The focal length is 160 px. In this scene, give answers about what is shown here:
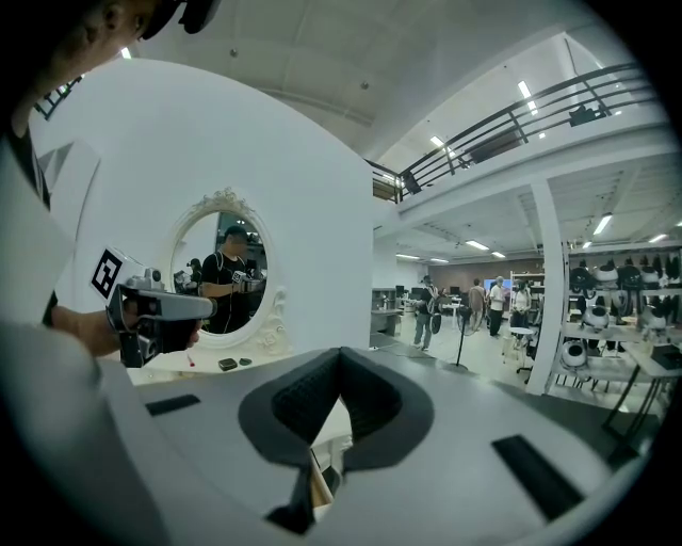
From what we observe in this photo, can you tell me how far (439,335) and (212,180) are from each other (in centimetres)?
502.5

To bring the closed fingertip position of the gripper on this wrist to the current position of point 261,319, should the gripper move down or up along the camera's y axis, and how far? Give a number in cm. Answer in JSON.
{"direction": "down", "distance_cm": 16.7}

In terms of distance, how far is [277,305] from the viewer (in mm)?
705

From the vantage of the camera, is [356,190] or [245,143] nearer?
[245,143]

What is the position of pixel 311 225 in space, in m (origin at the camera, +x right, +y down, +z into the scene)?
(-0.152, -0.234, 0.807)

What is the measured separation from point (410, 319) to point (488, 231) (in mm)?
3136

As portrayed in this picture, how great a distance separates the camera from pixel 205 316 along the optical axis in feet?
0.557

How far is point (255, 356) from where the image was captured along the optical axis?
634 millimetres

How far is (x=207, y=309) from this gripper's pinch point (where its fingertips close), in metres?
0.179

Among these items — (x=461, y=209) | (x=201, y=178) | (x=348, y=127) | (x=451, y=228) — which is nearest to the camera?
(x=201, y=178)

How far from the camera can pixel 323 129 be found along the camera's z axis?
0.875 metres

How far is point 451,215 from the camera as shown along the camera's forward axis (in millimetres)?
2514

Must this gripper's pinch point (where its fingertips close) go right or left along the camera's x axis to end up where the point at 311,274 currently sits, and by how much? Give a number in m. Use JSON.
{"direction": "left", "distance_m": 0.141}

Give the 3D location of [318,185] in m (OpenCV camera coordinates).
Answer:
(-0.128, -0.476, 0.830)

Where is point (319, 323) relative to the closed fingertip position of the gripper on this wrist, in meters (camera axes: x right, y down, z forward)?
(-0.108, 0.221, 0.706)

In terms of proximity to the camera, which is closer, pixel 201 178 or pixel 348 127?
pixel 201 178

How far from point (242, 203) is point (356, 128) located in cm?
526.9

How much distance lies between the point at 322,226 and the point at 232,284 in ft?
1.726

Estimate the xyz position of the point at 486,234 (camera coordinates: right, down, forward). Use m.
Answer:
(3.875, -0.985, 3.406)

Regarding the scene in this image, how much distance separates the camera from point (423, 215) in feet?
8.450

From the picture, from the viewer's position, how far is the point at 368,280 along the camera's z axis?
0.974 metres

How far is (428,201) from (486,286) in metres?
4.011

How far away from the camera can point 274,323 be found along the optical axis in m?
0.697

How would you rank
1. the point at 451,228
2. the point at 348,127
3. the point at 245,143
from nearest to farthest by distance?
the point at 245,143 → the point at 451,228 → the point at 348,127

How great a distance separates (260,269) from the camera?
71.1 centimetres

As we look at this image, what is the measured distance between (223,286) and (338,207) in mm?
722
